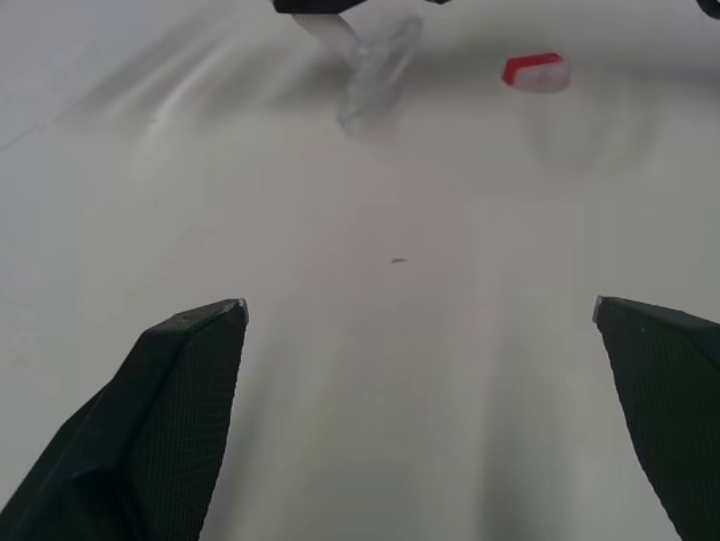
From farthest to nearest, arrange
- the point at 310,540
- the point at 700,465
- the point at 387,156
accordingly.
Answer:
1. the point at 387,156
2. the point at 310,540
3. the point at 700,465

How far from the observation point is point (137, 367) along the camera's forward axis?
0.072 meters

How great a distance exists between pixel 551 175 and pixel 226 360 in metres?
0.202

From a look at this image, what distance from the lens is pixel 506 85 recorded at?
30.8 cm

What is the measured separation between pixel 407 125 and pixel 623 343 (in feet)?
0.684

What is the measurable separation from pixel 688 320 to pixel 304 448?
0.112 m

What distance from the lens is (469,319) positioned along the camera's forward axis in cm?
18.9

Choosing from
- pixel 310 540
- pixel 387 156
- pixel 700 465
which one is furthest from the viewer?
pixel 387 156

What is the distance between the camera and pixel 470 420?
16.2 centimetres

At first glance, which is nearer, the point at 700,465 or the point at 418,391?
the point at 700,465

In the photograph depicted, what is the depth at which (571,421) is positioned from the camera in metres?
0.161

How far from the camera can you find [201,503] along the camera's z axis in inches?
3.05

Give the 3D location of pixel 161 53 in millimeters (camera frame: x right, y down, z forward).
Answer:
(-134, -147, 363)

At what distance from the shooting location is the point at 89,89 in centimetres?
32.8

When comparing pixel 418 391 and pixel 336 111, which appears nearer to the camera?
pixel 418 391

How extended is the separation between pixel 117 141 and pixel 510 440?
0.245 meters

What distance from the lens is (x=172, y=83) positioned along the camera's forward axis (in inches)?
13.02

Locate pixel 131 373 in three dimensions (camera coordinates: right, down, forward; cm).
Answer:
(-3.0, 1.4, 7.1)

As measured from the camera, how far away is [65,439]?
2.49 inches

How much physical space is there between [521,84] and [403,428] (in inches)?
9.07

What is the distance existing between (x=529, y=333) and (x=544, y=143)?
0.409 ft

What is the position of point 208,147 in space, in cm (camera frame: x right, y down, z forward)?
(-7.7, -6.4, 27.5)
